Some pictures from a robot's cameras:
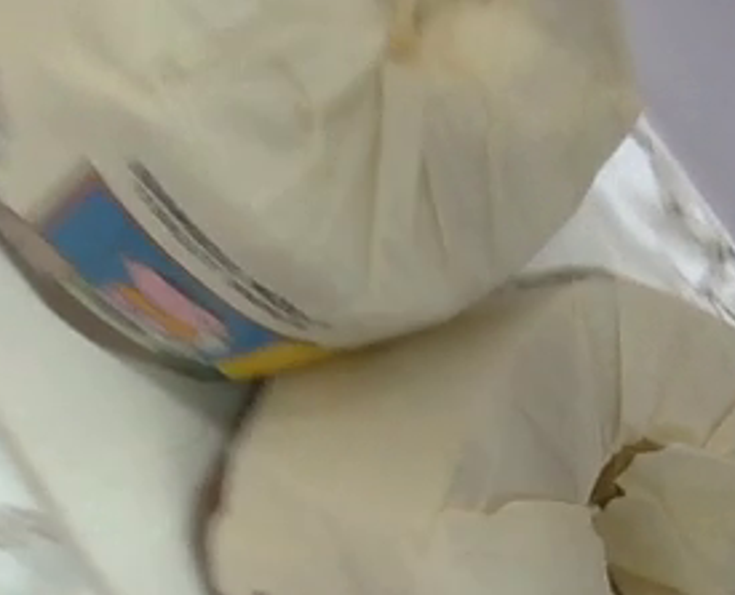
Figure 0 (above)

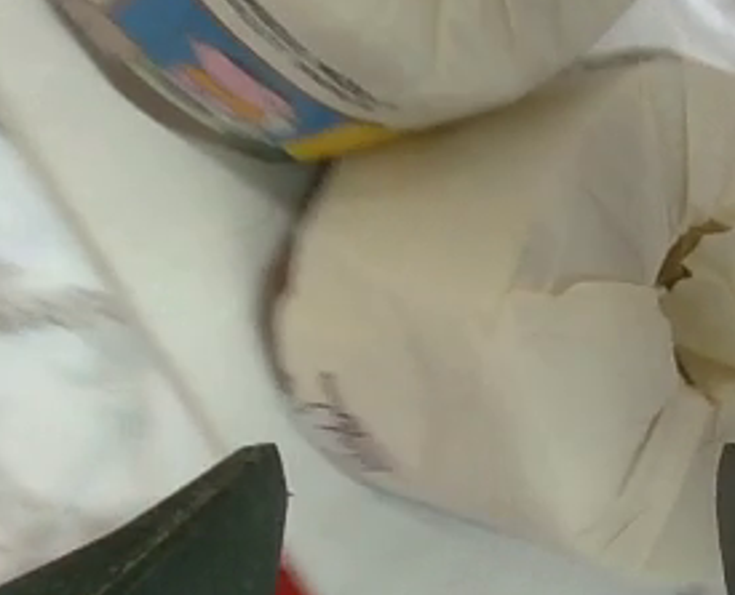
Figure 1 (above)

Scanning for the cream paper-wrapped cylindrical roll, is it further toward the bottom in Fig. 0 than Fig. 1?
yes

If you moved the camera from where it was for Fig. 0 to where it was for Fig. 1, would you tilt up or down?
down

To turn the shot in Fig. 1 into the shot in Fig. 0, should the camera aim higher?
yes

